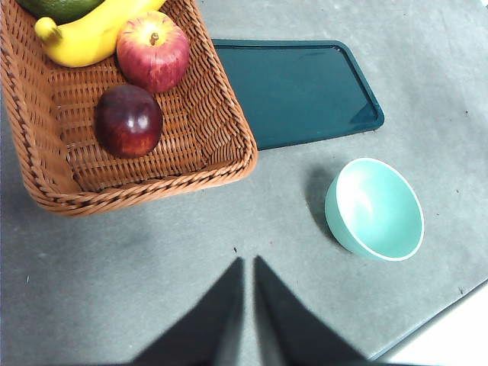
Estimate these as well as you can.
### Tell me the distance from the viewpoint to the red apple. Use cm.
32.5

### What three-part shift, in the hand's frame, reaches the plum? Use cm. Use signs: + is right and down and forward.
-10.3, -1.8, 18.8

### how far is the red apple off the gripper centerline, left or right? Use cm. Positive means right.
-9.2

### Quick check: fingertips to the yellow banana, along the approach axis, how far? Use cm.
25.0

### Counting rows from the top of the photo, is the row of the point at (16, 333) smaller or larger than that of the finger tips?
larger

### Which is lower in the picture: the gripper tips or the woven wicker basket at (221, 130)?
the gripper tips

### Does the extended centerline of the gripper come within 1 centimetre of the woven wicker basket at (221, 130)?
no

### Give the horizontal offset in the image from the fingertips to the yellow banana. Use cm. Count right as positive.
-14.9

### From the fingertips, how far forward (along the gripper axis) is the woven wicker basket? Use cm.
25.1

